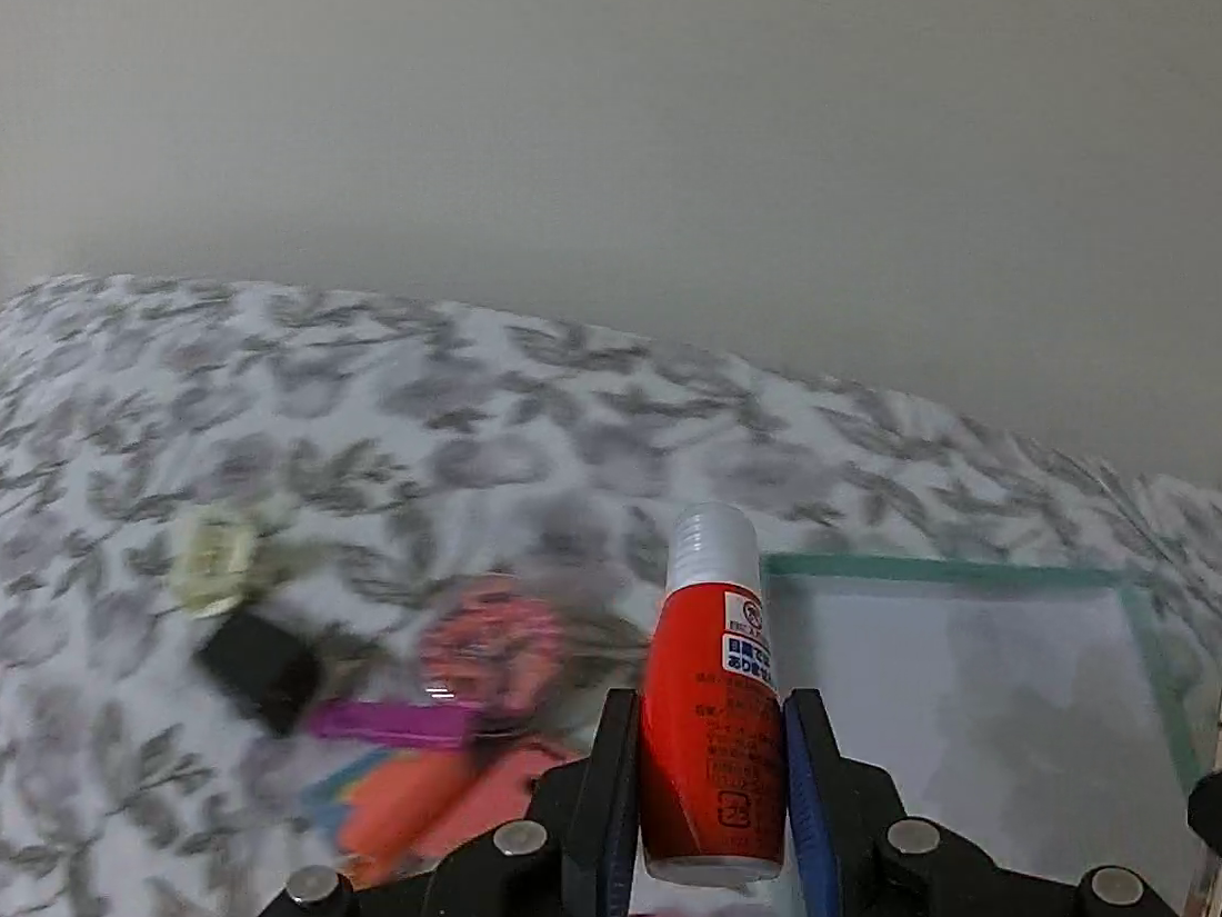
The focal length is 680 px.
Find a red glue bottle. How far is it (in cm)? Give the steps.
Pixel: (711, 721)
Edge pixels: (642, 696), (775, 693)
Apparent size = √((775 − 642)² + (696 − 693)²) = 133 px
Real size ≈ 2.2 cm
Distance = focal length × real size ÷ apparent size = 680 × 2.2 ÷ 133 = 11.2 cm
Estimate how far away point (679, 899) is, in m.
0.24
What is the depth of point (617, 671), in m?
0.30
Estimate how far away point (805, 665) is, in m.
0.32
